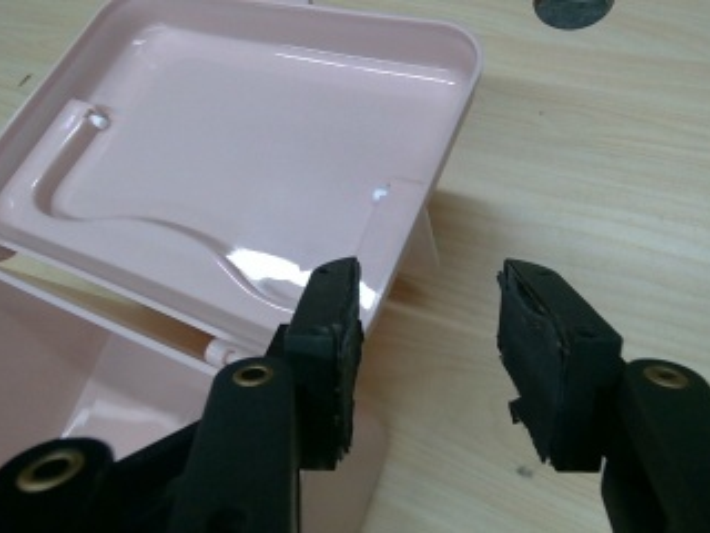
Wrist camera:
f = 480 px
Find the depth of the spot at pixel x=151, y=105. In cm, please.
It's 26.3 cm away.
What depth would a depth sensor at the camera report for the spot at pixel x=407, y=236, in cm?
Depth: 17.6 cm.
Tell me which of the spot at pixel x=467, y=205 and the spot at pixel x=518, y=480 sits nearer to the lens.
The closer one is the spot at pixel x=518, y=480.
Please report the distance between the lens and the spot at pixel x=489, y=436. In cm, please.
The spot at pixel x=489, y=436 sits about 24.5 cm away.
